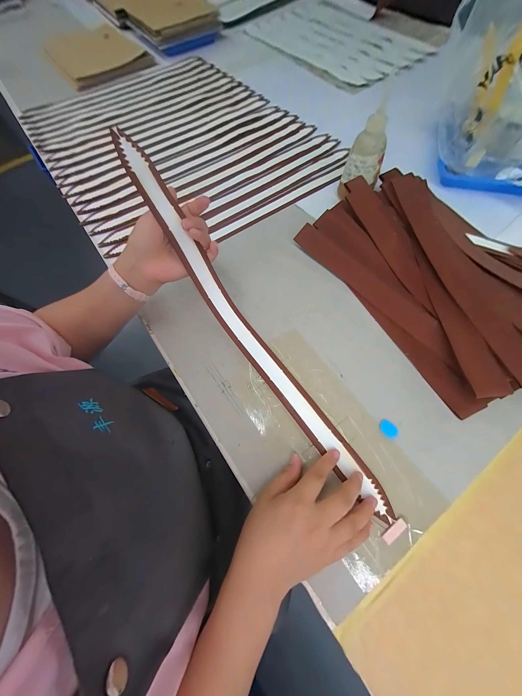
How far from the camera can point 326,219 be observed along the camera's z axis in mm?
393

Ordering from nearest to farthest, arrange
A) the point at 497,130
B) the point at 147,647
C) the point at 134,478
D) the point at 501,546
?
1. the point at 147,647
2. the point at 134,478
3. the point at 501,546
4. the point at 497,130

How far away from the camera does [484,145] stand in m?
0.429

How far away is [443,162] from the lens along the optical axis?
0.423 meters

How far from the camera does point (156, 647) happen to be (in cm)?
15.4

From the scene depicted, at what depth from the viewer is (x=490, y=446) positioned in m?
0.275

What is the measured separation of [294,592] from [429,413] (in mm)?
907

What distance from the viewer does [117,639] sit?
14.2cm

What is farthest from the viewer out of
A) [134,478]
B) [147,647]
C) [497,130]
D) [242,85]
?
[242,85]

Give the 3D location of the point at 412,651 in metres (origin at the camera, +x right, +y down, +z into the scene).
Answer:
(0.145, 0.289, 0.215)

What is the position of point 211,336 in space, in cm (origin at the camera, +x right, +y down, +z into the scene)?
(-7.8, -1.9, 35.5)

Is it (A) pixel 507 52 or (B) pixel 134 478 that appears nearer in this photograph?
(B) pixel 134 478

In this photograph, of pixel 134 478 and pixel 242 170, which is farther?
pixel 242 170

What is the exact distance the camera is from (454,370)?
0.989ft

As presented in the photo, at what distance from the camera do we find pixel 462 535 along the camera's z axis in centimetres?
24.5

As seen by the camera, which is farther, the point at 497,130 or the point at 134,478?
the point at 497,130

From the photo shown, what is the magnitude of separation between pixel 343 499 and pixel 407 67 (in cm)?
110.4

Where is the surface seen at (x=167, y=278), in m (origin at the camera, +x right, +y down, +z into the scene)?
(-0.127, -0.095, 0.306)

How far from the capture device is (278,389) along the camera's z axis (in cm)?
31.3

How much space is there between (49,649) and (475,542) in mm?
366

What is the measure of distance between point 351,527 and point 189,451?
0.203m

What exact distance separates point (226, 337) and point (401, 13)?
1287 mm

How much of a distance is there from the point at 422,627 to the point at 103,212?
2.551 ft
